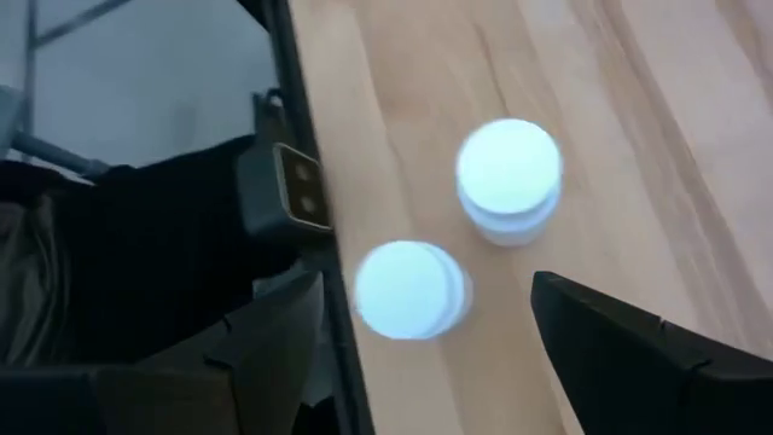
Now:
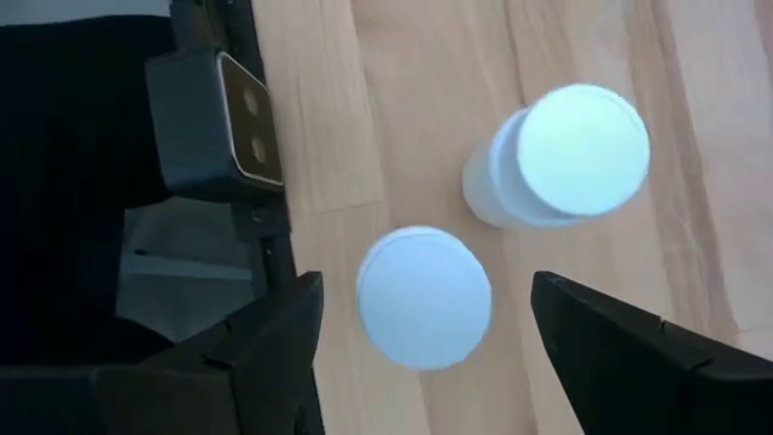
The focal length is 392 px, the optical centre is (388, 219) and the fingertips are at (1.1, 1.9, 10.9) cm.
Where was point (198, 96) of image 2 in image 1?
[265, 173]
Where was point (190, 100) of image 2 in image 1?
[260, 177]
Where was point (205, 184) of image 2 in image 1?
[273, 230]
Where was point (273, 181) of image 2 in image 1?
[320, 226]
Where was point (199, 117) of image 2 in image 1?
[266, 186]
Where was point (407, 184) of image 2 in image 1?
[427, 220]
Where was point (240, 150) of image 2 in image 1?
[293, 205]
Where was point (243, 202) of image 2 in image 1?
[308, 245]
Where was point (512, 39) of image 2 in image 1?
[503, 100]
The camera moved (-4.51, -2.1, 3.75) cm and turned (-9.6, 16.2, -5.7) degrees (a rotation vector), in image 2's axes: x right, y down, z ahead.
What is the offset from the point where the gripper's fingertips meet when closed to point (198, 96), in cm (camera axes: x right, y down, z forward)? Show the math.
In image 1: (265, 173)
Lens distortion: small
Without the rotation = (265, 173) rotated by (9.6, -16.2, 5.7) degrees = (129, 71)
Disparity in x = 129 - 198 = -69 px
Pixels from centre = 129 - 388 = -259 px
Depth = (focal length × move right - pixels from centre × move ahead) / disparity = (392 × (-4.51) - (-259) × 3.75) / (-69) = (-1767.92 - (-971.25)) / (-69) = -796.67 / (-69) = 11.5 cm
Right of the camera = (x - centre x) × depth / focal length = (198 - 388) × 11.5 / 392 = -5.6 cm
Down from the camera = (y - centre y) × depth / focal length = (96 - 219) × 11.5 / 392 = -3.6 cm
From the fingertips = (right, down, depth) - fingertips = (-5.6, -3.6, 11.5) - (1.1, 1.9, 10.9) = (-6.7, -5.5, 0.6) cm
Between the fingers? no
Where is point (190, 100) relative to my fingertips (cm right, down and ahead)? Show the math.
In image 1: (260, 177)
Lens distortion: small
Without the rotation = (260, 177) rotated by (9.6, -16.2, 5.7) degrees = (122, 75)
Disparity in x = 122 - 190 = -68 px
Pixels from centre = 122 - 388 = -266 px
Depth = (focal length × move right - pixels from centre × move ahead) / disparity = (392 × (-4.51) - (-266) × 3.75) / (-68) = (-1767.92 - (-997.5)) / (-68) = -770.42 / (-68) = 11.3 cm
Right of the camera = (x - centre x) × depth / focal length = (190 - 388) × 11.3 / 392 = -5.7 cm
Down from the camera = (y - centre y) × depth / focal length = (100 - 219) × 11.3 / 392 = -3.4 cm
From the fingertips = (right, down, depth) - fingertips = (-5.7, -3.4, 11.3) - (1.1, 1.9, 10.9) = (-6.8, -5.3, 0.4) cm
Between the fingers? no
